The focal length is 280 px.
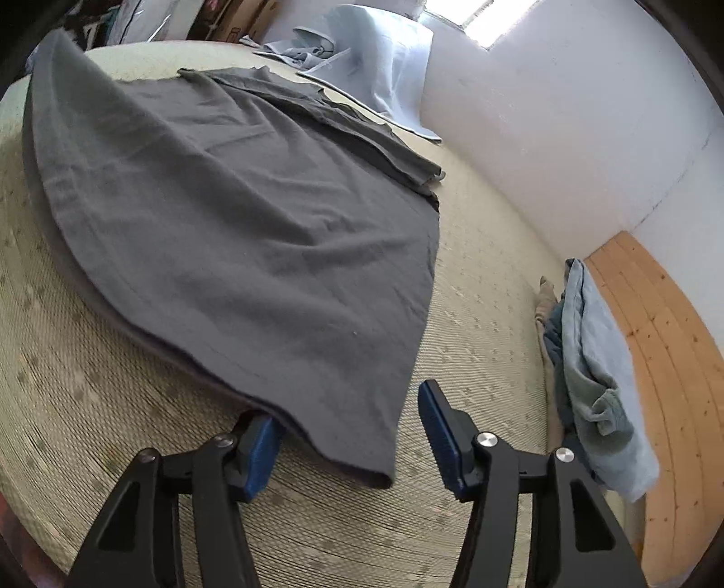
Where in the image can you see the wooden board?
(670, 362)

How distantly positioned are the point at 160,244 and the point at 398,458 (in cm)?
18.8

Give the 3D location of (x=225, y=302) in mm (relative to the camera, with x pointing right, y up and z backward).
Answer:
(-66, 6, -128)

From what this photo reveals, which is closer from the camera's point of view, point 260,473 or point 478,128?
point 260,473

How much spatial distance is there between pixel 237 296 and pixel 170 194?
0.299ft

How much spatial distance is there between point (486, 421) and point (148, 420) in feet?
0.73

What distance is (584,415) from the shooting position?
0.610 feet

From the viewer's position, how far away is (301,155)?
0.25 metres

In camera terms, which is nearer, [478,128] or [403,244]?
[403,244]

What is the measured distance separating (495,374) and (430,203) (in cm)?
24.9

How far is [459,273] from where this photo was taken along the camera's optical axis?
295mm

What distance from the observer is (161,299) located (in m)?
0.11

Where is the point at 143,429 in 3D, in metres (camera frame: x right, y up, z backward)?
(-0.092, -0.050, -0.086)

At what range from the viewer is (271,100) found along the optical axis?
28.1cm

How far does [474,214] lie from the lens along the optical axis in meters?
0.49

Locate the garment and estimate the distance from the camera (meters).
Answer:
[254,235], 0.160 meters

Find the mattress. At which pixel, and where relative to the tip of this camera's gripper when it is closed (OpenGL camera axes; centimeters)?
(480, 290), offset (14.4, 6.4, -17.8)

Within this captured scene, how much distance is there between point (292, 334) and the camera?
141 mm

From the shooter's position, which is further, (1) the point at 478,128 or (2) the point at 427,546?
(1) the point at 478,128

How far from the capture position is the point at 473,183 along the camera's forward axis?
0.73 meters

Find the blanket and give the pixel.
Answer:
(380, 59)
